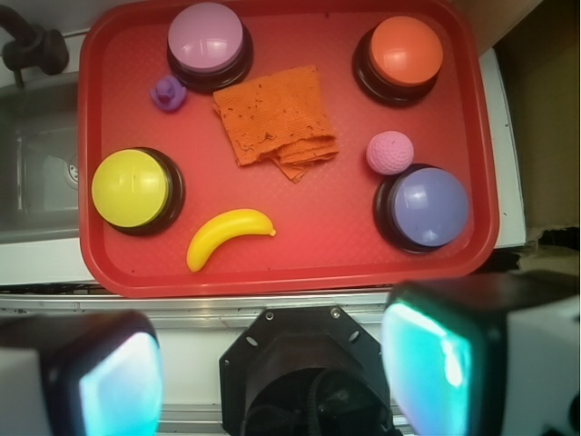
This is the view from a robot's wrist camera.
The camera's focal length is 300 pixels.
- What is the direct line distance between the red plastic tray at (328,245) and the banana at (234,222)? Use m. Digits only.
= 0.096
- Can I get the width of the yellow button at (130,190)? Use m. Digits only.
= 0.069
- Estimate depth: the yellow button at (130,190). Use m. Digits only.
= 0.263
